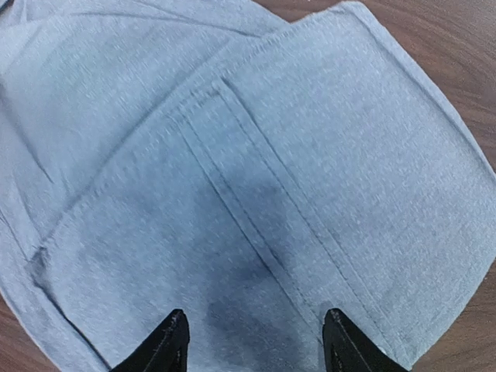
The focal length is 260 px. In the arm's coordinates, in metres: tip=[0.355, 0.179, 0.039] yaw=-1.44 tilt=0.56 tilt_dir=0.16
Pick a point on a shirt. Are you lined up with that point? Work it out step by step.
Shirt: at (256, 194)
Where the gripper would land: (257, 305)
Error right in the image ≈ 0.001 m
Error up in the image ≈ 0.053 m
Image right, in the arm's axes = (cos(yaw), sin(yaw)) = (cos(-1.44), sin(-1.44)) = (0.130, -0.991)
Image up, in the arm's axes = (-sin(yaw), cos(yaw)) = (0.991, 0.130)
Move = error right × image right + error up × image up = 0.001 × (0.130, -0.991) + 0.053 × (0.991, 0.130) = (0.053, 0.006) m
Target = tip + move = (0.355, 0.179) + (0.053, 0.006) = (0.408, 0.185) m
Length of the move = √(0.053² + 0.006²) = 0.053 m
Lined up (within 0.02 m)? 0.053 ≥ 0.02, so no
